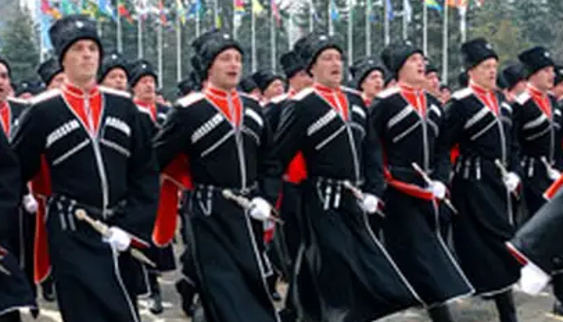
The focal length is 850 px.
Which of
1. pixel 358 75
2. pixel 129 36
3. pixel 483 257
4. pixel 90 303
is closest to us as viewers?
pixel 90 303

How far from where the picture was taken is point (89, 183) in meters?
5.06

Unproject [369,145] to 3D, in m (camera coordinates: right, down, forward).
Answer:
(0.68, -0.12, 6.51)

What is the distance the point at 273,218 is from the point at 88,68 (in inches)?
78.0

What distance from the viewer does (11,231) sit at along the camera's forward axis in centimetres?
500

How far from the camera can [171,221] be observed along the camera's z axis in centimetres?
629

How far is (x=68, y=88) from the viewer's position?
5.16 m

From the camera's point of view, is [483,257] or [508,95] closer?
[483,257]

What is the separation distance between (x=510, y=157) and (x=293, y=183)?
7.40 feet

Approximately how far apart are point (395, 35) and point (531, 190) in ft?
167

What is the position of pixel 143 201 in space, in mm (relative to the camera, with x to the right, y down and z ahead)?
(-852, 254, 5283)

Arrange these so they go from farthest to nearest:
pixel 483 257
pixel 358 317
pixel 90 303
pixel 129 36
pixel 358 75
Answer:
1. pixel 129 36
2. pixel 358 75
3. pixel 483 257
4. pixel 358 317
5. pixel 90 303

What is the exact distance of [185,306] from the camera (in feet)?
26.4

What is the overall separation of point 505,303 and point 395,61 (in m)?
2.22

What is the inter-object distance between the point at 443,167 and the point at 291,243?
1.48 metres

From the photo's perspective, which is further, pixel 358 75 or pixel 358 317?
pixel 358 75

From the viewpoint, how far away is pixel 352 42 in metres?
55.3

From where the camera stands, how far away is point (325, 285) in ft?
19.8

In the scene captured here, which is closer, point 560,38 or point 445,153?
point 445,153

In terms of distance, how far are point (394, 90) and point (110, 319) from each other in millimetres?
3172

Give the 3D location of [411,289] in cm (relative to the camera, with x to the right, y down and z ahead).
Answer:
(94, 93, 611)

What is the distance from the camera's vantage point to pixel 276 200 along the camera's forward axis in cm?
612

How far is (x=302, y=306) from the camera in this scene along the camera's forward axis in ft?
20.4
